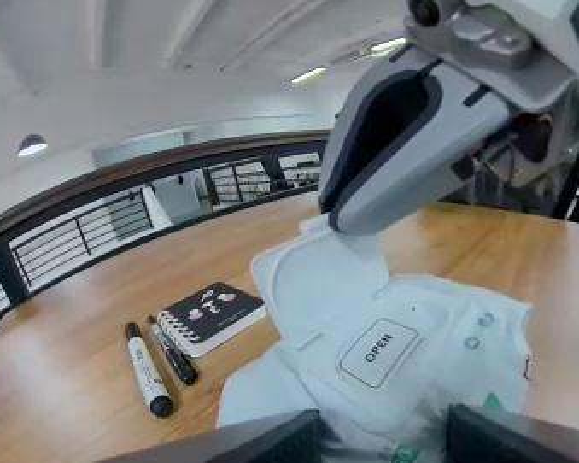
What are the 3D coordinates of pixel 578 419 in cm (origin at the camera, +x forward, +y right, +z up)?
(5.6, 15.3, -10.1)

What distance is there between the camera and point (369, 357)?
0.360ft

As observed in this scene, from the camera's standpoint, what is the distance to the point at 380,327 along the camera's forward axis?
0.126 metres

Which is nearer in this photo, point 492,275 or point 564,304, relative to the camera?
point 564,304

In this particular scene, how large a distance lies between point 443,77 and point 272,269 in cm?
12.8

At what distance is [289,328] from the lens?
13.3 centimetres

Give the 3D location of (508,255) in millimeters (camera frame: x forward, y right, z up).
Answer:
(259, 284, -20)

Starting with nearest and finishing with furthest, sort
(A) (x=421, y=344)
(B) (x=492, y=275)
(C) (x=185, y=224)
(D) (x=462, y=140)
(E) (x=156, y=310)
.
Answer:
(D) (x=462, y=140), (A) (x=421, y=344), (B) (x=492, y=275), (E) (x=156, y=310), (C) (x=185, y=224)

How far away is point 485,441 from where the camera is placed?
4.1 cm

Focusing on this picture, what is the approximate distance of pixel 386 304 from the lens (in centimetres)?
14.2

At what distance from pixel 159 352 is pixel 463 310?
25.9 cm

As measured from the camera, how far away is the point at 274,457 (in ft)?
0.184

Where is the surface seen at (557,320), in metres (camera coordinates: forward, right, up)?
(0.130, 0.223, -0.067)

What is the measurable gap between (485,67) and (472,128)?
0.114ft

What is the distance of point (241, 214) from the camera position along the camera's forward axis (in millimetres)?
808

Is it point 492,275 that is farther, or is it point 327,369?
point 492,275

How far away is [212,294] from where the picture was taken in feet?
0.981

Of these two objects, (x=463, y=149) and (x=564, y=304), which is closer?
(x=463, y=149)

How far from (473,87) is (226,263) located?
383mm

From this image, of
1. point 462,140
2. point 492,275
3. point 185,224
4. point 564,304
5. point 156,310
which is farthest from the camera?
point 185,224

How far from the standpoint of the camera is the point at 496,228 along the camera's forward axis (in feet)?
1.177

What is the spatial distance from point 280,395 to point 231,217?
0.706m

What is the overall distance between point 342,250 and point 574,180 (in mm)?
803
